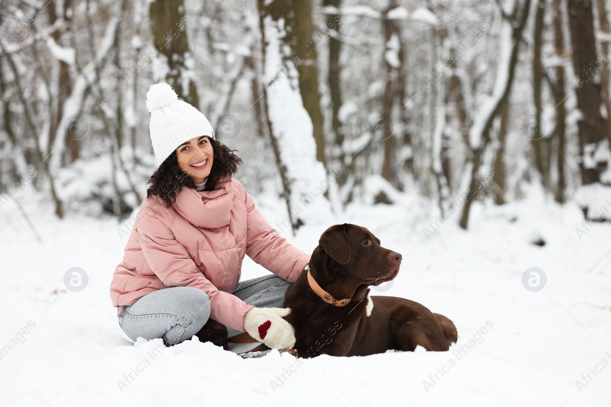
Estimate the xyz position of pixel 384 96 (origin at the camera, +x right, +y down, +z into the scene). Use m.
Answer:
(2.42, -3.29, 14.12)

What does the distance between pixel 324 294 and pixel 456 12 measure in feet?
31.6

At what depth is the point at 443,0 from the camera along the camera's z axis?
1107cm

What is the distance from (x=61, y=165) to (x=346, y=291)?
36.6ft

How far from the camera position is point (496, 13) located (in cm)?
1018

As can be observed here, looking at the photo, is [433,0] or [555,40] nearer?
[433,0]

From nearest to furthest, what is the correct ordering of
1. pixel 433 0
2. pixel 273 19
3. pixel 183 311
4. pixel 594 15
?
pixel 183 311
pixel 273 19
pixel 594 15
pixel 433 0

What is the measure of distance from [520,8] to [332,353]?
10160mm

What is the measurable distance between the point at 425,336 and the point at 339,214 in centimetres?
444

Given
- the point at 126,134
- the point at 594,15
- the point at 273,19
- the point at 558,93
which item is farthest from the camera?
the point at 126,134

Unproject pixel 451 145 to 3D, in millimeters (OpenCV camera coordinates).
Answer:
(5513, -2176, 17344)

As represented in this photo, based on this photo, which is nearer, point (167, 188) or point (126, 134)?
point (167, 188)

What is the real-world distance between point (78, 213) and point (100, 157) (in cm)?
214

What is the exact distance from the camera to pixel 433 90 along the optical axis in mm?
9461

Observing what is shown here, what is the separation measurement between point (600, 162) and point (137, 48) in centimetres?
981

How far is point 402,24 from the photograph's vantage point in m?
14.3

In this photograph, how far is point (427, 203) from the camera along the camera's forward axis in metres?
8.76

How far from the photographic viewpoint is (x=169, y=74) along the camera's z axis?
6.59 meters

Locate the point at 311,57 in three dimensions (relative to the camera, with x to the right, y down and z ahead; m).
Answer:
(0.08, -2.12, 6.63)

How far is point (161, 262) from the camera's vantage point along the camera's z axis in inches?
122

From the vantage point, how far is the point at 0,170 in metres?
25.4

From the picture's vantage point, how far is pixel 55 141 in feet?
38.3

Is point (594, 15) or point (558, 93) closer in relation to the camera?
point (594, 15)
